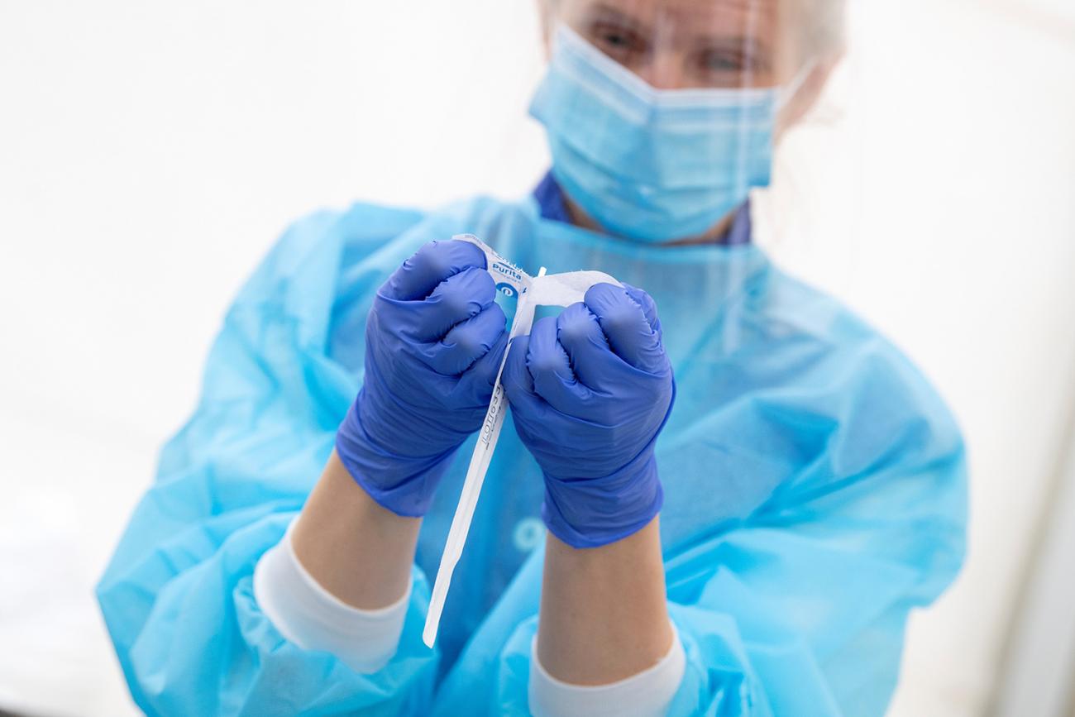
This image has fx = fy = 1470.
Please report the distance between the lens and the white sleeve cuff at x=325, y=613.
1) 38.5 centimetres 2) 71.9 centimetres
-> 2) 71.9 centimetres
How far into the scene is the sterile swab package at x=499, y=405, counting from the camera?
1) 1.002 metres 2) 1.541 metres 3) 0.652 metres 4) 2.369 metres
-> 3) 0.652 metres
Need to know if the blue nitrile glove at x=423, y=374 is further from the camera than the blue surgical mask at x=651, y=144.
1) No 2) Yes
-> 1) No
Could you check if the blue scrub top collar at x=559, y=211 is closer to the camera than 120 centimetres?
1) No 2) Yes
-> 2) Yes
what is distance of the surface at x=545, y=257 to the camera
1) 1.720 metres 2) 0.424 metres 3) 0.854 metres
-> 3) 0.854 metres
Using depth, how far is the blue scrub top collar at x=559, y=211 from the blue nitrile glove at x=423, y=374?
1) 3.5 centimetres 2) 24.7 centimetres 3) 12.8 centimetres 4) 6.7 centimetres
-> 2) 24.7 centimetres
